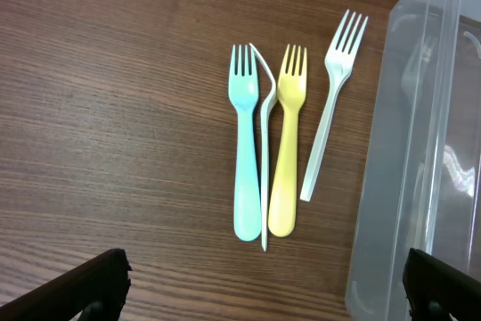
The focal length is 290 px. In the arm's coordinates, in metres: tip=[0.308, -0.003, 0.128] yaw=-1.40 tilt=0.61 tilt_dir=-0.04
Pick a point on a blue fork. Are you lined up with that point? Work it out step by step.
Blue fork: pixel (244, 84)
Where the gripper would land if lowered vertically: (240, 227)
Offset right in the image ≈ 0.000 m
Offset up in the image ≈ 0.117 m
Image right, in the arm's axes = (cos(yaw), sin(yaw)) = (cos(-1.40), sin(-1.40)) = (0.170, -0.985)
Image up, in the arm's axes = (-sin(yaw), cos(yaw)) = (0.985, 0.170)
Move = offset right · image right + offset up · image up = 0.000 · (0.170, -0.985) + 0.117 · (0.985, 0.170) = (0.115, 0.020) m
Target = tip + move = (0.308, -0.003) + (0.115, 0.020) = (0.423, 0.017) m
Distance to move = √(0.115² + 0.020²) = 0.117 m
Lined up (within 0.02 m)? 0.117 ≥ 0.02, so no
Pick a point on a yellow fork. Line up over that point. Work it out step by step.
Yellow fork: pixel (291, 84)
Where the gripper would land if lowered vertically: (240, 227)
Offset right in the image ≈ 0.040 m
Offset up in the image ≈ 0.121 m
Image right, in the arm's axes = (cos(yaw), sin(yaw)) = (cos(-1.40), sin(-1.40)) = (0.170, -0.985)
Image up, in the arm's axes = (-sin(yaw), cos(yaw)) = (0.985, 0.170)
Move = offset right · image right + offset up · image up = 0.040 · (0.170, -0.985) + 0.121 · (0.985, 0.170) = (0.126, -0.019) m
Target = tip + move = (0.308, -0.003) + (0.126, -0.019) = (0.434, -0.022) m
Distance to move = √(0.126² + (-0.019)²) = 0.127 m
Lined up before the move (within 0.02 m)? 0.127 ≥ 0.02, so no
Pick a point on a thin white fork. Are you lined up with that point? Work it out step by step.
Thin white fork: pixel (341, 53)
Where the gripper would land if lowered vertically: (240, 227)
Offset right in the image ≈ 0.086 m
Offset up in the image ≈ 0.154 m
Image right, in the arm's axes = (cos(yaw), sin(yaw)) = (cos(-1.40), sin(-1.40)) = (0.170, -0.985)
Image up, in the arm's axes = (-sin(yaw), cos(yaw)) = (0.985, 0.170)
Move = offset right · image right + offset up · image up = 0.086 · (0.170, -0.985) + 0.154 · (0.985, 0.170) = (0.166, -0.059) m
Target = tip + move = (0.308, -0.003) + (0.166, -0.059) = (0.474, -0.062) m
Distance to move = √(0.166² + (-0.059)²) = 0.176 m
Lined up (within 0.02 m)? 0.176 ≥ 0.02, so no
